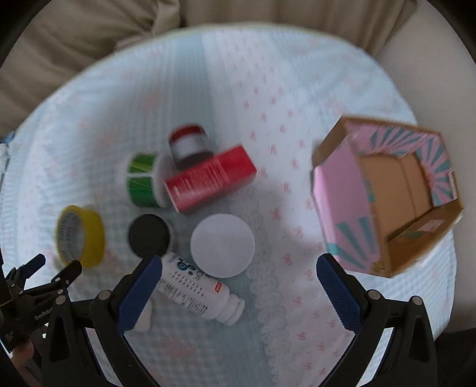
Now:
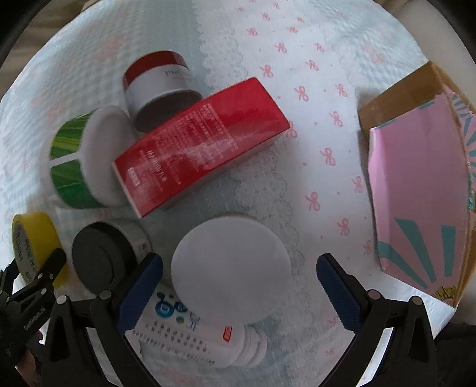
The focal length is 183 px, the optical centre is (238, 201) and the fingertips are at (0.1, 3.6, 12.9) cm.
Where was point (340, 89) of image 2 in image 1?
[301, 143]
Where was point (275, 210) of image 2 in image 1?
[252, 219]
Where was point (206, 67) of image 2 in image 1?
[216, 132]
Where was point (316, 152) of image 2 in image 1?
[278, 185]
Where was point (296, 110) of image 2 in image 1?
[268, 160]
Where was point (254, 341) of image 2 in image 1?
[235, 301]
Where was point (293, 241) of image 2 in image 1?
[263, 238]
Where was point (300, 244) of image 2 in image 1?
[268, 241]
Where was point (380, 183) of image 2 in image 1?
[323, 202]
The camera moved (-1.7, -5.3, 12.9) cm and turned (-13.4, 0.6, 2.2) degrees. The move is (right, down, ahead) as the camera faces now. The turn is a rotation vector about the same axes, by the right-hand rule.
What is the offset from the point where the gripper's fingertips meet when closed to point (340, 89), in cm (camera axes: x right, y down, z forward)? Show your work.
Match in image 1: (301, 143)
Lens distortion: too large to triangulate
Depth ≈ 18.3 cm
Right of the camera ≈ 13.7 cm
Down from the camera ≈ -15.2 cm
Offset = (right, down, depth) − fingertips = (13.7, -15.2, 18.3) − (0.1, 3.6, 12.9) = (13.6, -18.8, 5.4) cm
Between the fingers? no
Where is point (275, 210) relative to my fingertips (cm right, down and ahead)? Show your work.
Match in image 1: (252, 219)
Lens distortion: small
Corrected for the turn = (252, 219) rotated by (13.4, -0.6, -2.2) degrees = (250, 175)
Shift in y = 175 − 210 = -35 px
Pixels from centre = 175 − 201 = -26 px
Depth = (focal length × move down − pixels from centre × move ahead) ÷ shift = (183 × (-5.3) − (-26) × 12.9) ÷ (-35) = (-969.9 − (-335.4)) ÷ (-35) = -634.5 ÷ (-35) = 18.1 cm
Right of the camera = (x − centre x) × depth ÷ focal length = (275 − 238) × 18.1 ÷ 183 = 3.7 cm
Down from the camera = (y − centre y) × depth ÷ focal length = (210 − 201) × 18.1 ÷ 183 = 0.9 cm
Offset = (right, down, depth) − fingertips = (3.7, 0.9, 18.1) − (0.1, 3.6, 12.9) = (3.6, -2.7, 5.2) cm
Between the fingers? no
